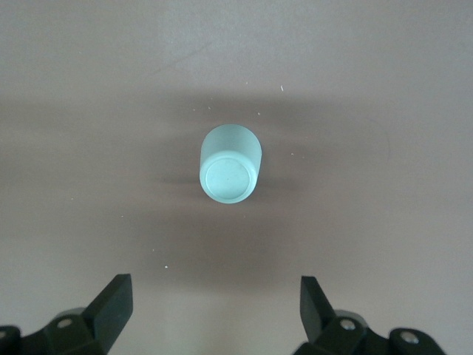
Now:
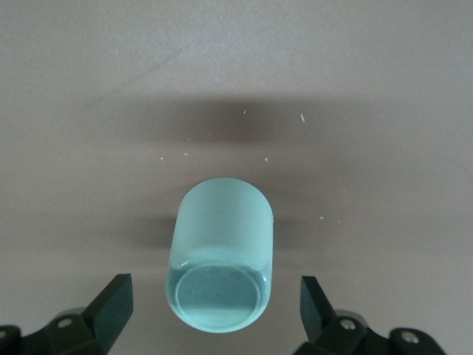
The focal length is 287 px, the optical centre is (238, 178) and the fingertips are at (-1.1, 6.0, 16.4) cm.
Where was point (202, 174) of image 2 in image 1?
[219, 121]
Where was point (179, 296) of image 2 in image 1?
[207, 178]
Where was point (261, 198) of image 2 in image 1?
[255, 137]
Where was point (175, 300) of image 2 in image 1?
[205, 180]
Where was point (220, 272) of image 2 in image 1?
[230, 164]
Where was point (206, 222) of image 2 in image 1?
[222, 143]
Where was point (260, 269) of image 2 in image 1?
[252, 165]
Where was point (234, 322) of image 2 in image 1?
[236, 196]
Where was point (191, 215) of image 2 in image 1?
[212, 140]
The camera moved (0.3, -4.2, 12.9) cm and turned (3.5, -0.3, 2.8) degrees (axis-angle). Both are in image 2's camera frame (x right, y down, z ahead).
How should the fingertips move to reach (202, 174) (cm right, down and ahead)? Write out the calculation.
In image 1: (219, 121)
Lens distortion: small
With the camera's turn undone = (219, 121) rotated by (-3.5, 0.3, -2.8) degrees = (218, 140)
Parallax in y = 140 − 174 = -34 px
Pixels from centre = 140 − 178 = -38 px
Depth = (focal length × move down − pixels from centre × move ahead) ÷ parallax = (287 × (-4.2) − (-38) × 12.9) ÷ (-34) = (-1205.4 − (-490.2)) ÷ (-34) = -715.2 ÷ (-34) = 21.0 cm
Right of the camera = (x − centre x) × depth ÷ focal length = (202 − 238) × 21.0 ÷ 287 = -2.6 cm
Down from the camera = (y − centre y) × depth ÷ focal length = (174 − 178) × 21.0 ÷ 287 = -0.3 cm
Offset = (right, down, depth) − fingertips = (-2.6, -0.3, 21.0) − (-1.1, 6.0, 16.4) = (-1.5, -6.3, 4.6) cm
Would closing now pinch that exact spot? no
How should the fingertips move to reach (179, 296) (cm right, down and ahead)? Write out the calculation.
In image 1: (207, 178)
Lens distortion: small
With the camera's turn undone = (207, 178) rotated by (-3.5, 0.3, -2.8) degrees = (209, 197)
Parallax in y = 197 − 296 = -99 px
Pixels from centre = 197 − 178 = 19 px
Depth = (focal length × move down − pixels from centre × move ahead) ÷ parallax = (287 × (-4.2) − 19 × 12.9) ÷ (-99) = (-1205.4 − 245.1) ÷ (-99) = -1450.5 ÷ (-99) = 14.7 cm
Right of the camera = (x − centre x) × depth ÷ focal length = (179 − 238) × 14.7 ÷ 287 = -3.0 cm
Down from the camera = (y − centre y) × depth ÷ focal length = (296 − 178) × 14.7 ÷ 287 = 6.0 cm
Offset = (right, down, depth) − fingertips = (-3.0, 6.0, 14.7) − (-1.1, 6.0, 16.4) = (-1.9, 0.0, -1.7) cm
Would closing now pinch that exact spot? yes
